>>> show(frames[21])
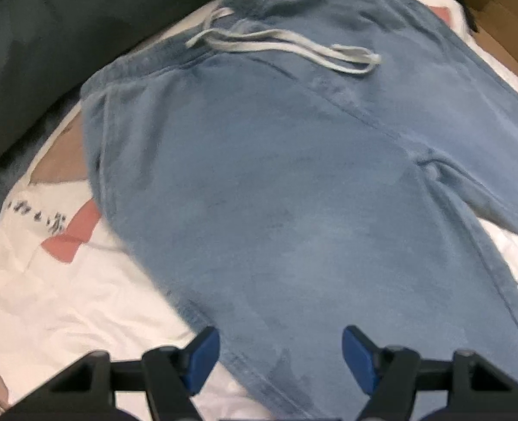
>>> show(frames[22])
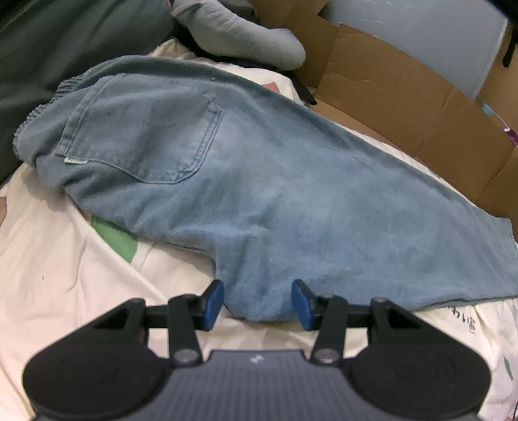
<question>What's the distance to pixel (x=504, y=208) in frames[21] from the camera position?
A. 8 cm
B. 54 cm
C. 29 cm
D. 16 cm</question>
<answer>C. 29 cm</answer>
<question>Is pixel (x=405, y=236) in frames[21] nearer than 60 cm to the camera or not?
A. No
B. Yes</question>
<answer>B. Yes</answer>
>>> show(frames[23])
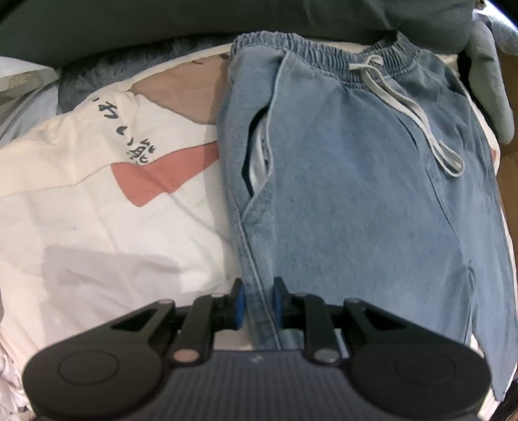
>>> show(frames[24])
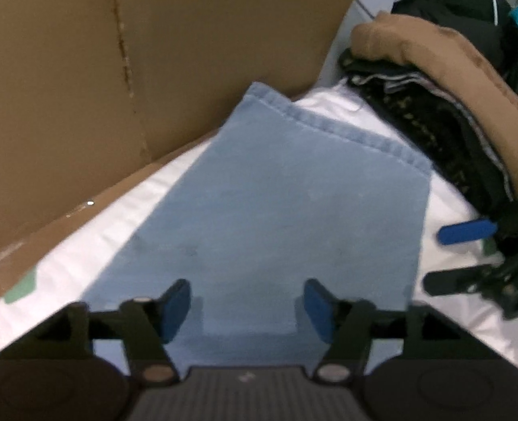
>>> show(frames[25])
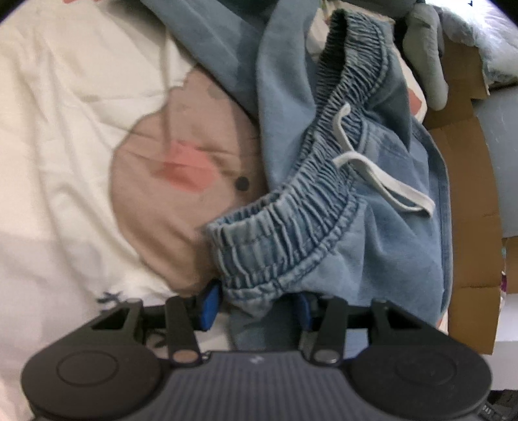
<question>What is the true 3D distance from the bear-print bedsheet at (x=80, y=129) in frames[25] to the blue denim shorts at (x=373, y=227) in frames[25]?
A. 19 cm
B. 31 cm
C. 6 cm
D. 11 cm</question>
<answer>A. 19 cm</answer>
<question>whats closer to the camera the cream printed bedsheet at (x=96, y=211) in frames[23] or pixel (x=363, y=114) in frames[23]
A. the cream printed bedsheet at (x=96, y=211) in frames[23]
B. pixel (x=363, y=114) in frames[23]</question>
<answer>A. the cream printed bedsheet at (x=96, y=211) in frames[23]</answer>
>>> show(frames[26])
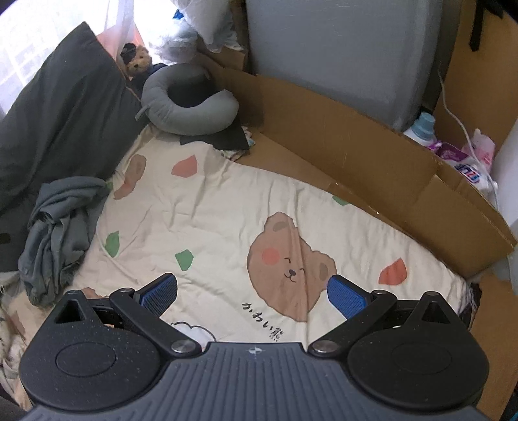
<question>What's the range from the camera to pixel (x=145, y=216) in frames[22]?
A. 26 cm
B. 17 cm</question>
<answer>B. 17 cm</answer>
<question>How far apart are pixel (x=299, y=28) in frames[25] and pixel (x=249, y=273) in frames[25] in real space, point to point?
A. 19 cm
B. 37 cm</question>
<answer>A. 19 cm</answer>
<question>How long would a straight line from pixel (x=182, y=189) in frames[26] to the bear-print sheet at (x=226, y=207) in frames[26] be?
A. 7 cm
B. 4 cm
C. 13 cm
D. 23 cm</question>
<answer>C. 13 cm</answer>
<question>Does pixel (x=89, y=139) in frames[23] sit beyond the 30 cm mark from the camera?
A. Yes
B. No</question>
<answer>B. No</answer>
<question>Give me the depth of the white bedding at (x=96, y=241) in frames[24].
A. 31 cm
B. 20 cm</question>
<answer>B. 20 cm</answer>
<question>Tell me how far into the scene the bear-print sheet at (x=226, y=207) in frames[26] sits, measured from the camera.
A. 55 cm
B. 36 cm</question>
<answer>A. 55 cm</answer>
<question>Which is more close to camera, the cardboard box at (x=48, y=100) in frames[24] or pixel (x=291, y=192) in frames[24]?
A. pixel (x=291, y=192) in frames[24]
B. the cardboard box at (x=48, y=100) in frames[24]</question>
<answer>B. the cardboard box at (x=48, y=100) in frames[24]</answer>
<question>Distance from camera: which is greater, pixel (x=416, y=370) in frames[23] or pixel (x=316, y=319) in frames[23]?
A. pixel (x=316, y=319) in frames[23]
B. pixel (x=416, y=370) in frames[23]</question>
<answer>A. pixel (x=316, y=319) in frames[23]</answer>
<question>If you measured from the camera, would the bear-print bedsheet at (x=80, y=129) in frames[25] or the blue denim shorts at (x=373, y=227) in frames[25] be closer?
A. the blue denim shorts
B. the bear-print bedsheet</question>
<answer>B. the bear-print bedsheet</answer>
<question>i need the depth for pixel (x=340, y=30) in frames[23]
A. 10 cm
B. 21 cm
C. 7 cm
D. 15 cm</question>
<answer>B. 21 cm</answer>
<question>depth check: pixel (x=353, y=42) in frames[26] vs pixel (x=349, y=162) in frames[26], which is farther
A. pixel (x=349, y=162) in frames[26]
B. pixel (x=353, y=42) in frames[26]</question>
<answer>A. pixel (x=349, y=162) in frames[26]</answer>
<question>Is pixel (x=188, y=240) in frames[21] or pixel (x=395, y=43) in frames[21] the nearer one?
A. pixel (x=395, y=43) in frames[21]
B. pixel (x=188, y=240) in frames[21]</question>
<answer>B. pixel (x=188, y=240) in frames[21]</answer>
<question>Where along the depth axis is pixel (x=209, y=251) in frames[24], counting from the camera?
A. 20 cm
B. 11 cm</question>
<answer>A. 20 cm</answer>
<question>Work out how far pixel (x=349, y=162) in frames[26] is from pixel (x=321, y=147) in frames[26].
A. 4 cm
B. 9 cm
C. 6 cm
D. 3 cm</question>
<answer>B. 9 cm</answer>
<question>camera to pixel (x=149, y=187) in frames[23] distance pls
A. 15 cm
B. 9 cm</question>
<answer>A. 15 cm</answer>
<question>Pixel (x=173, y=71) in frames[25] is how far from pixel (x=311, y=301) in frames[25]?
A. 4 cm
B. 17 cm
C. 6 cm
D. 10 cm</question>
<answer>B. 17 cm</answer>
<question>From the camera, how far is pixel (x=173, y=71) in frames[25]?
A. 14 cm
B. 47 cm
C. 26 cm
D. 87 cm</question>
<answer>A. 14 cm</answer>
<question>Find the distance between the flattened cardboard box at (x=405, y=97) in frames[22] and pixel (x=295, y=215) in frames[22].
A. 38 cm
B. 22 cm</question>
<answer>A. 38 cm</answer>
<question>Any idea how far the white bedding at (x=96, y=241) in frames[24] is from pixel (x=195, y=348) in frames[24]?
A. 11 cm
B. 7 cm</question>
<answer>A. 11 cm</answer>
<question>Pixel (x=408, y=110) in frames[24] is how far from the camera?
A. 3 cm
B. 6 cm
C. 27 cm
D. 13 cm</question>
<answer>C. 27 cm</answer>
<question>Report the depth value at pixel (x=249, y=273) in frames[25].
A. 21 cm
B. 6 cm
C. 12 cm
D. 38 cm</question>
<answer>C. 12 cm</answer>
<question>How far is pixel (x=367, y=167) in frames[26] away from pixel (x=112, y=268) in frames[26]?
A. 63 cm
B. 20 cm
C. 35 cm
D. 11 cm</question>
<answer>A. 63 cm</answer>
